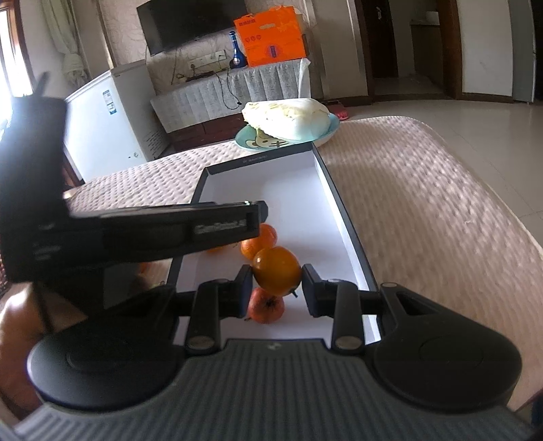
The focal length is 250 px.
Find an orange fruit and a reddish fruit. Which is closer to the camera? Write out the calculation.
Orange fruit: pixel (276, 268), depth ≈ 13.0 cm
Reddish fruit: pixel (266, 308), depth ≈ 18.6 cm
Comparison: 13.0 < 18.6
Answer: orange fruit
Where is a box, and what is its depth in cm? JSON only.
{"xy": [291, 178], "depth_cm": 37.5}
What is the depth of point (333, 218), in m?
0.290
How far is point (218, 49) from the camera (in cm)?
178.4
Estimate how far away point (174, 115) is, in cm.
176.9
